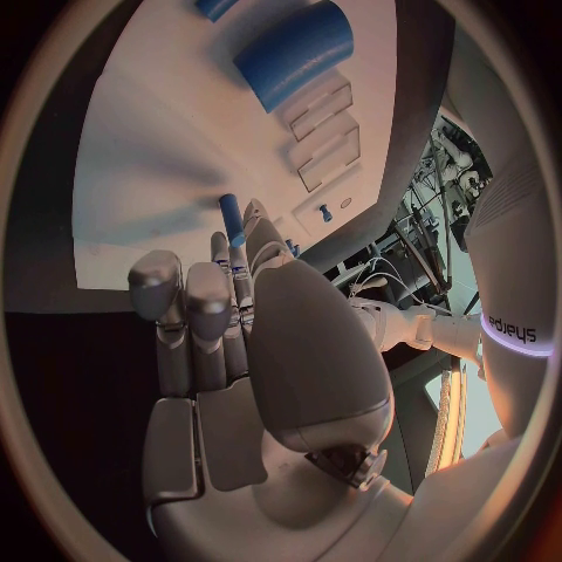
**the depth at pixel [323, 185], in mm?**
193

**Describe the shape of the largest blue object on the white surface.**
It is a thick, rounded cylinder that looks slightly curved.

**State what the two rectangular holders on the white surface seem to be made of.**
They seem to be made of clear or pale plastic.

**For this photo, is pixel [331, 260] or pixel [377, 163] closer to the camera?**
pixel [377, 163]

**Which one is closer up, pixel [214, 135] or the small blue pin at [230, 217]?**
pixel [214, 135]

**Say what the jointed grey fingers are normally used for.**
Gripping and handling objects.

